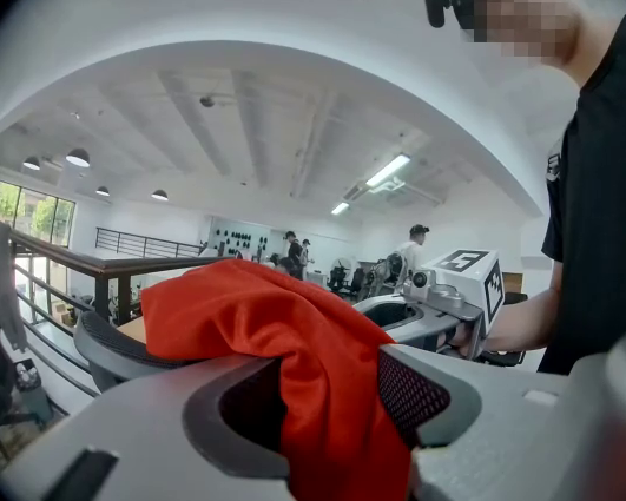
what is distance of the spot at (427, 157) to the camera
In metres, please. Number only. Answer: 2.476
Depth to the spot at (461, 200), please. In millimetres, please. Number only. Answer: 2572
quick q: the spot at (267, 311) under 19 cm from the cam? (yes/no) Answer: Yes
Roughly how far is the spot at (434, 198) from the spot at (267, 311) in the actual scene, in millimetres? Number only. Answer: 3980
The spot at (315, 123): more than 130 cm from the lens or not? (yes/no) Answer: Yes
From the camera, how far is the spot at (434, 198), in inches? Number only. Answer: 119.8
